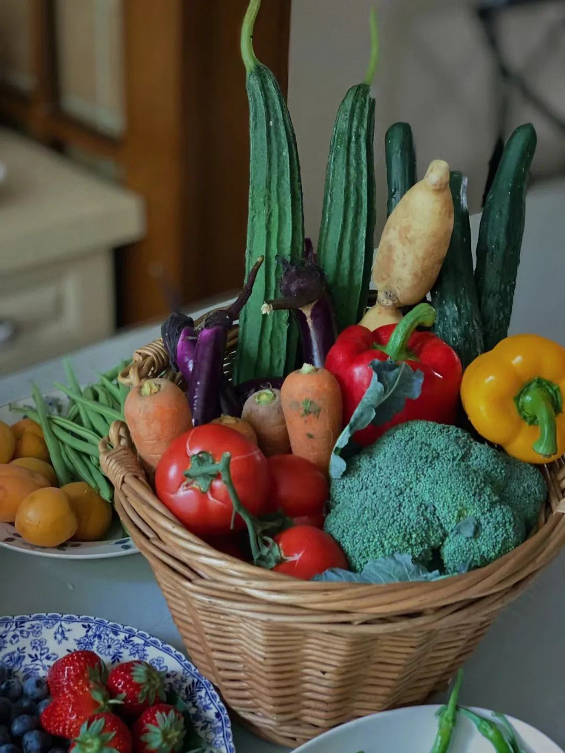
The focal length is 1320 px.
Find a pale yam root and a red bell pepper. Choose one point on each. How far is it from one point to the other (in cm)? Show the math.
Pale yam root: at (415, 239), depth: about 99.0 cm
Red bell pepper: at (398, 350), depth: about 95.2 cm
Offset in the image plane: about 8.6 cm
Depth offset = 99.0 - 95.2 = 3.8 cm
Total distance = sqrt(offset in the image plane^2 + depth offset^2) = sqrt(8.6^2 + 3.8^2) = 9.4 cm
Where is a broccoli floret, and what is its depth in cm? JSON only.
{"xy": [432, 499], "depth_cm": 86.4}
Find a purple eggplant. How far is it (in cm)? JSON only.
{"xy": [215, 357], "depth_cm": 96.0}
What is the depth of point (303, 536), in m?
0.851
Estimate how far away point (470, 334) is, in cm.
101.9
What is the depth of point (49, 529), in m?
0.991
